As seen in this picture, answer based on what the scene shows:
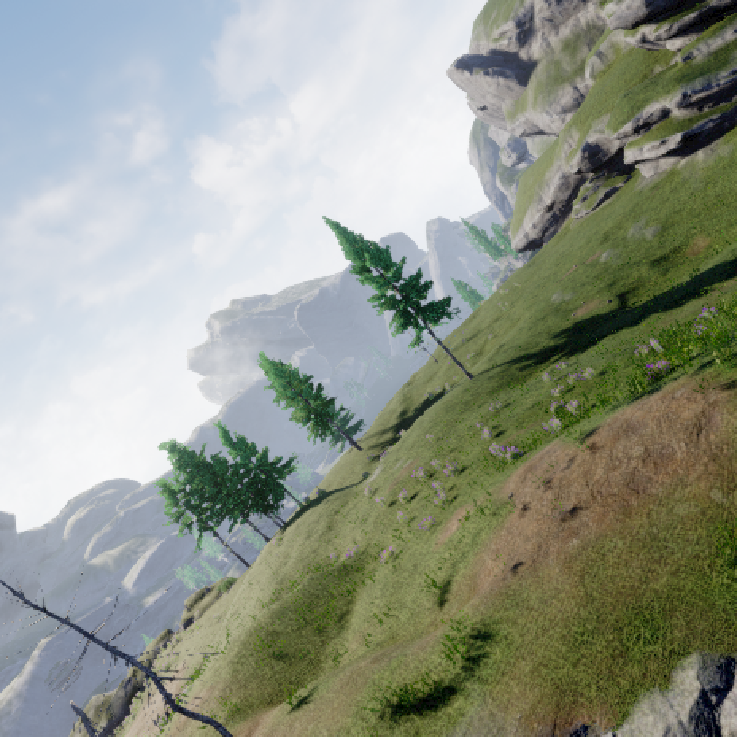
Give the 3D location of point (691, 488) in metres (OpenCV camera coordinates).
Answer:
(6.77, 2.43, 10.83)

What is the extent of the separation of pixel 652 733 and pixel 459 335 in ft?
158

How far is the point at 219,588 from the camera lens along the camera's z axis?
163 feet

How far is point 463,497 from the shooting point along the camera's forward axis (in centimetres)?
2024

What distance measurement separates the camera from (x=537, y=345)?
33.8 meters

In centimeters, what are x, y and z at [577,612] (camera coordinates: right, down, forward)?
(419, 479, 1067)

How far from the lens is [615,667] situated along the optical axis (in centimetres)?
934

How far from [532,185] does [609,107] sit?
43.8 feet

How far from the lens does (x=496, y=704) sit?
10359 mm

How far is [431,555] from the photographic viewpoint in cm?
1850

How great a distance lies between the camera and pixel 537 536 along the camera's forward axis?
44.1 feet

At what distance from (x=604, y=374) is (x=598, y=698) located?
49.4 feet

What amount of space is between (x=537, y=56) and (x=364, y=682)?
77.5 meters

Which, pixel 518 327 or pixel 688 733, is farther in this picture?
pixel 518 327

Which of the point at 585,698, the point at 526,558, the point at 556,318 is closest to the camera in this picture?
the point at 585,698

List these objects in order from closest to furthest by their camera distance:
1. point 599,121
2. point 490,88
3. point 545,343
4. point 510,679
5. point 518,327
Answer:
point 510,679
point 545,343
point 518,327
point 599,121
point 490,88

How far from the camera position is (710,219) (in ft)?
101

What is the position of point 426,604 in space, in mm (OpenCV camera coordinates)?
(1811, 7126, 16481)

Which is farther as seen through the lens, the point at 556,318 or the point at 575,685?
the point at 556,318

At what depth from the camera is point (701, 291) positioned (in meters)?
24.1

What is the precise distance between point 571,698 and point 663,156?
139 ft

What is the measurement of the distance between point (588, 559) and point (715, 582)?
260 cm
